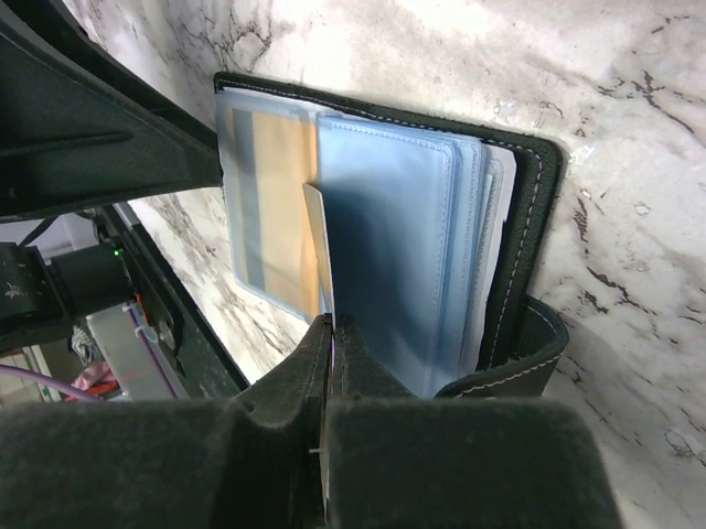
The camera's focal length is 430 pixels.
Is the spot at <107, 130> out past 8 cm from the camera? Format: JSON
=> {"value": true}
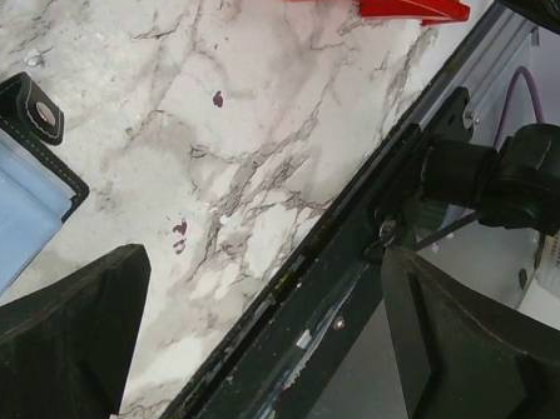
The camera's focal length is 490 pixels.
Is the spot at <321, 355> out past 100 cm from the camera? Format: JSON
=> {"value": false}
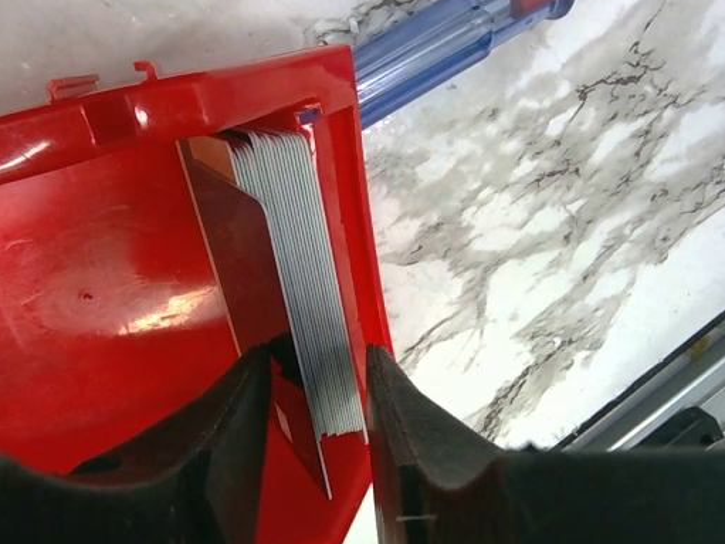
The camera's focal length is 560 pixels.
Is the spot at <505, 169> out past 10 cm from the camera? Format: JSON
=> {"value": true}
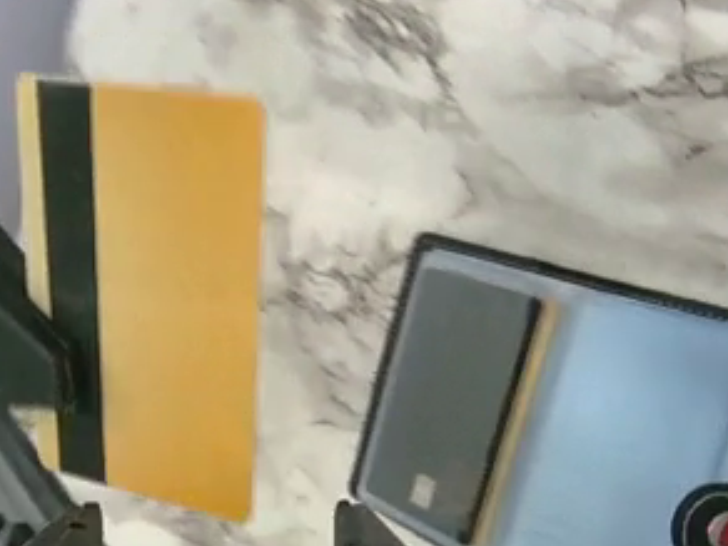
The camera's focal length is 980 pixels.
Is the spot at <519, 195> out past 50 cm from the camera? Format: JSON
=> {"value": false}
